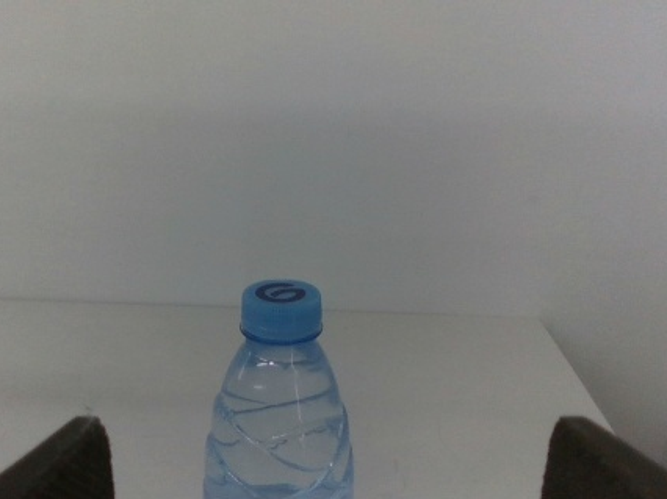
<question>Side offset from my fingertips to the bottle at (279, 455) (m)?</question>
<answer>0.012 meters left</answer>
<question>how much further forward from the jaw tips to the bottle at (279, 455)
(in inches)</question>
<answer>5.0 inches</answer>
